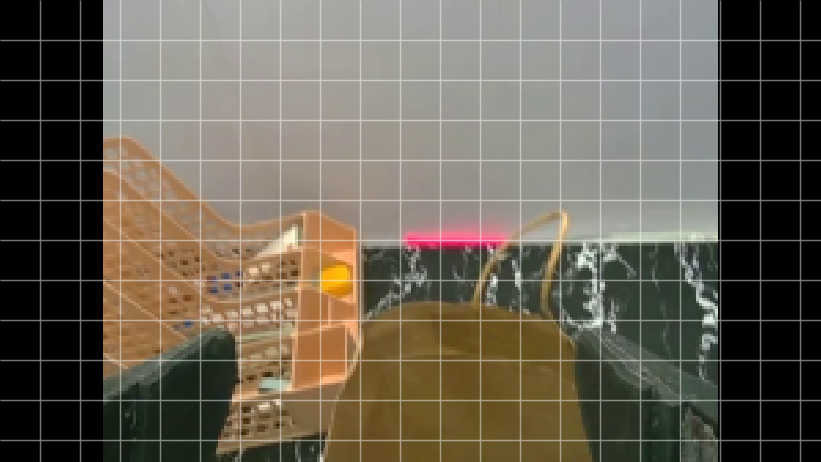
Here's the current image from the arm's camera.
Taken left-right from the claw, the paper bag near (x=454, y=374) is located two centimetres right.
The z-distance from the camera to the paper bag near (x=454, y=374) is forty-seven centimetres.
